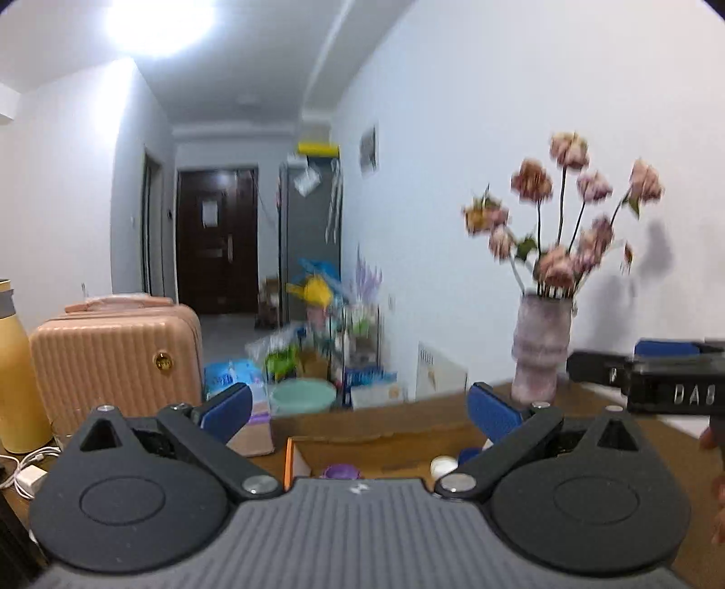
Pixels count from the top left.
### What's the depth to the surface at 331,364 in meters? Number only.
2.37

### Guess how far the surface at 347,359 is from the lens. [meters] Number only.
2.20

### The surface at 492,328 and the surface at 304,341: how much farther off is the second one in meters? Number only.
1.71

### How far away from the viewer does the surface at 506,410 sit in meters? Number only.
0.10

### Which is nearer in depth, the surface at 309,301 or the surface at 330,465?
surface at 330,465

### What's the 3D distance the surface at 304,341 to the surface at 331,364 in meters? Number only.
0.59

